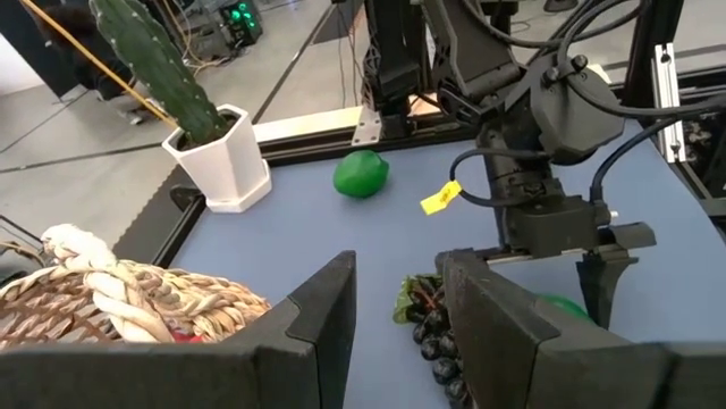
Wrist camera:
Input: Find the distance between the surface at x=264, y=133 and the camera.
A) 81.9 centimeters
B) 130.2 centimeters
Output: A) 81.9 centimeters
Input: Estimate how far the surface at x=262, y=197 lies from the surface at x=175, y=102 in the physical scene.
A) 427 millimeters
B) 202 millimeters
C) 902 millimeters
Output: B) 202 millimeters
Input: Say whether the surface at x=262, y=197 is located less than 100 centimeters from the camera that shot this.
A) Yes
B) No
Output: A) Yes
